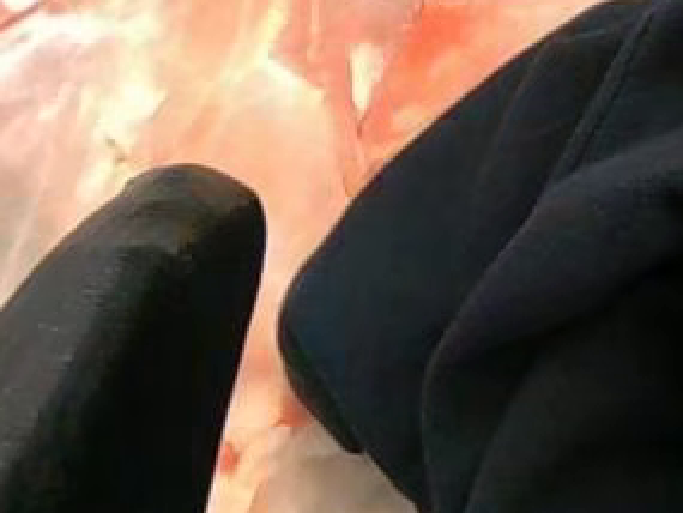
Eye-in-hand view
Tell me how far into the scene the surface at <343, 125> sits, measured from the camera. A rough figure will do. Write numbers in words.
Thirty centimetres.
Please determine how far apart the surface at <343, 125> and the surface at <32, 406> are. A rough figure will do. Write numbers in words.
Twenty-three centimetres.
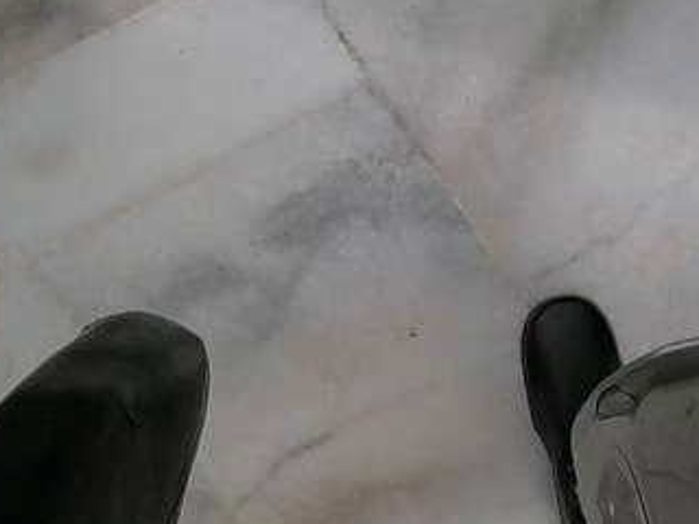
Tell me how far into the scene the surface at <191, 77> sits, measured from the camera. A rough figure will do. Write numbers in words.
Sixty-six centimetres.
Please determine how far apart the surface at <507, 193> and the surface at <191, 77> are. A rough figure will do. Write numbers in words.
Twenty-four centimetres.
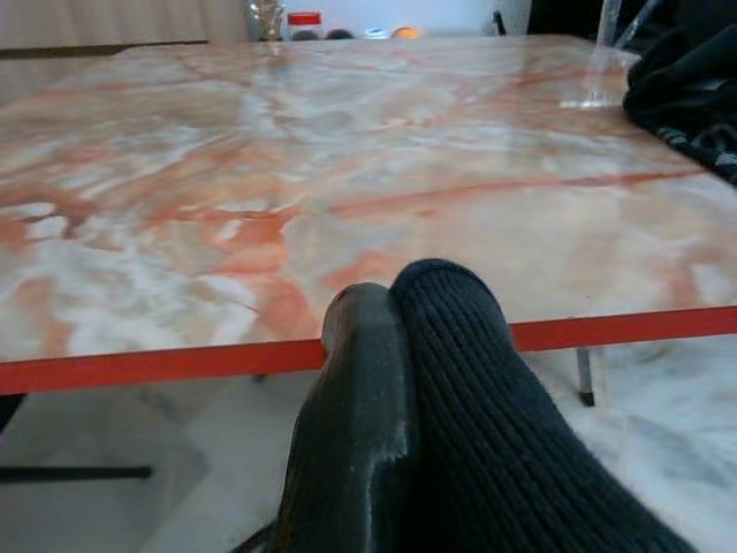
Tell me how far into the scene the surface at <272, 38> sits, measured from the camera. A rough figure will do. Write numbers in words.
One hundred thirty-six centimetres.
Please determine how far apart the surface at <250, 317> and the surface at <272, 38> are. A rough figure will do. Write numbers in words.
One hundred thirty-seven centimetres.
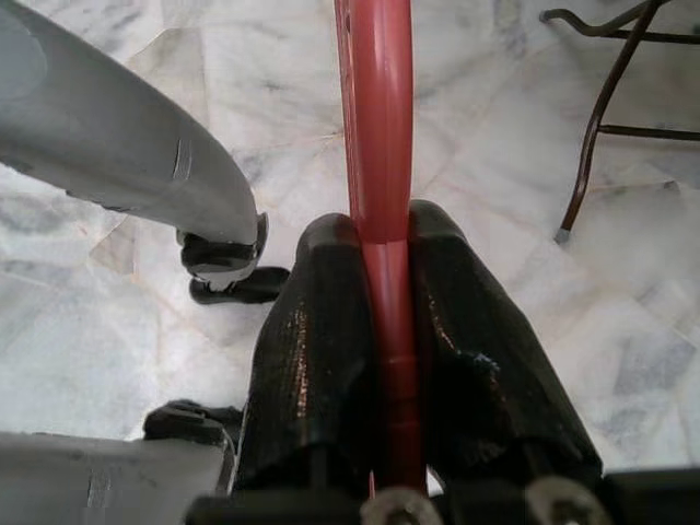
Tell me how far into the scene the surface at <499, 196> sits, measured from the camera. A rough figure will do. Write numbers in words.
Ninety-three centimetres.
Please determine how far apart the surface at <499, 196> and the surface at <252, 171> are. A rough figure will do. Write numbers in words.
Fifty-three centimetres.
